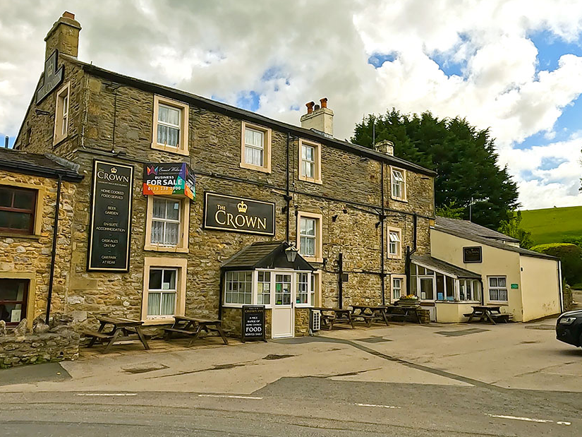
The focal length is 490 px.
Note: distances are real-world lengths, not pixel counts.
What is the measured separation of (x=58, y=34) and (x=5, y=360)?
10656 mm

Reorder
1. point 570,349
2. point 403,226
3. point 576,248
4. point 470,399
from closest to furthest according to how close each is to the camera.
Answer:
point 470,399
point 570,349
point 403,226
point 576,248

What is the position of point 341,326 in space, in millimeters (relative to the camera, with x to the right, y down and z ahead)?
(1957, 4241, 19171)

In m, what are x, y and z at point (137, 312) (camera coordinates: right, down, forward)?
(-4.46, 2.72, 13.89)

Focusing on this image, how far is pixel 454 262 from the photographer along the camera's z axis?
24809 millimetres

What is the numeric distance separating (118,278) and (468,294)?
16971 mm

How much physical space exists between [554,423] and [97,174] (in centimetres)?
1195

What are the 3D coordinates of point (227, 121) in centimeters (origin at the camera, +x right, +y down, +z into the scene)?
(-225, -342, 1707)

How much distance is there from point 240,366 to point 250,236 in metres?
6.96

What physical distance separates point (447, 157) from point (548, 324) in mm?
21986

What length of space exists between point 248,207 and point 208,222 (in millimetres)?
1858

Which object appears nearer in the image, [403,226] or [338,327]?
[338,327]

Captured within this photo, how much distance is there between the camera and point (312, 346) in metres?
14.0

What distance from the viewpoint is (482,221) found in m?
41.2

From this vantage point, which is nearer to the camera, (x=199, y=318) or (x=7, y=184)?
(x=7, y=184)

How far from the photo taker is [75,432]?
557cm

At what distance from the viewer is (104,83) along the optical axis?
556 inches

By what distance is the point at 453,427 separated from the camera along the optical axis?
245 inches

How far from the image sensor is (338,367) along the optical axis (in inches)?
428

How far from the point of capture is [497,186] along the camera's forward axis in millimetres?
41698

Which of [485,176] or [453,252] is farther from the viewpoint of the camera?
[485,176]

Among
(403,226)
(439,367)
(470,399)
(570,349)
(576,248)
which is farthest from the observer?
(576,248)

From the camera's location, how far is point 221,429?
19.2 ft
